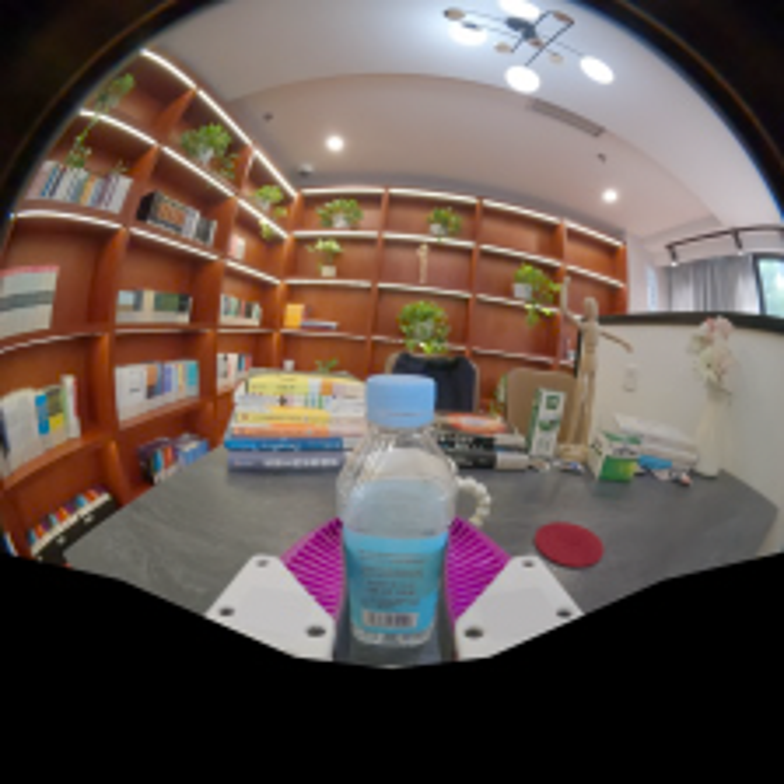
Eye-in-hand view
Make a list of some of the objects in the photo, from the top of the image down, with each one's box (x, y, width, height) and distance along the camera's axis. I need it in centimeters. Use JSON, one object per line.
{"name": "green potted plant", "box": [252, 186, 35, 31], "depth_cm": 186.9}
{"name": "green potted plant", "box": [318, 200, 46, 28], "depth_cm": 227.0}
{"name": "green potted plant", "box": [427, 206, 35, 32], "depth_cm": 226.2}
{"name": "green potted plant", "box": [308, 238, 35, 38], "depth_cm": 235.0}
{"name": "green potted plant", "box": [514, 262, 46, 64], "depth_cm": 224.3}
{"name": "wooden mannequin", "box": [560, 276, 74, 186], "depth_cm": 56.1}
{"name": "green potted plant", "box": [399, 301, 53, 53], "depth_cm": 238.2}
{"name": "chair", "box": [385, 350, 95, 63], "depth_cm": 112.5}
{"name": "green potted plant", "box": [315, 357, 25, 17], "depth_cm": 269.2}
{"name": "chair", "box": [504, 368, 74, 76], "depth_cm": 112.4}
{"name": "green white box", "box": [528, 388, 39, 70], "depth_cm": 52.8}
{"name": "green white box", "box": [588, 430, 52, 53], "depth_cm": 42.7}
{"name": "book", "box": [228, 452, 118, 20], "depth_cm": 36.7}
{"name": "red round coaster", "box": [536, 522, 66, 45], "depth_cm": 26.3}

